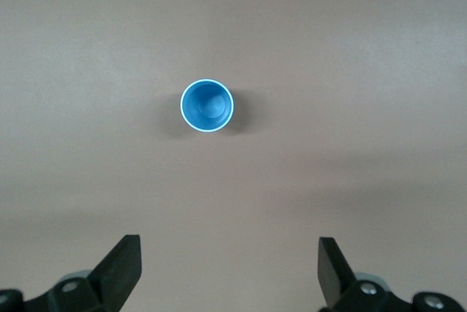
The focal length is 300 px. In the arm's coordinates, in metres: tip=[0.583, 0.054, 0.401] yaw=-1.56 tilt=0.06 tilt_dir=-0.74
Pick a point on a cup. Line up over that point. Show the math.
Cup: at (207, 104)
Where the gripper would land: (236, 148)
Error right in the image: about -0.051 m
Error up in the image: about 0.083 m
Image right, in the arm's axes = (cos(yaw), sin(yaw)) = (cos(-1.56), sin(-1.56)) = (0.011, -1.000)
Image up, in the arm's axes = (-sin(yaw), cos(yaw)) = (1.000, 0.011)
Move = error right * image right + error up * image up = -0.051 * (0.011, -1.000) + 0.083 * (1.000, 0.011) = (0.082, 0.052) m
Target = tip + move = (0.583, 0.054) + (0.082, 0.052) = (0.665, 0.106) m
Distance to move = sqrt(0.082^2 + 0.052^2) = 0.097 m
Already lined up (within 0.02 m)? 0.097 >= 0.02, so no
